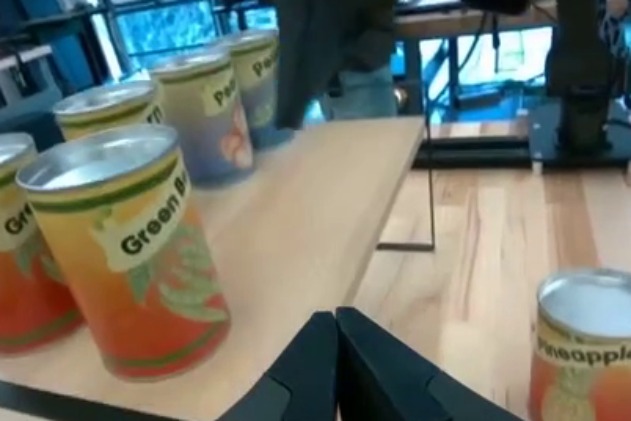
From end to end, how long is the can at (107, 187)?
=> 11 cm
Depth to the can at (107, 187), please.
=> 19 cm
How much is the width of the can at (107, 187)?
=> 6 cm
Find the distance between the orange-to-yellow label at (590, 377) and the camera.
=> 29 cm
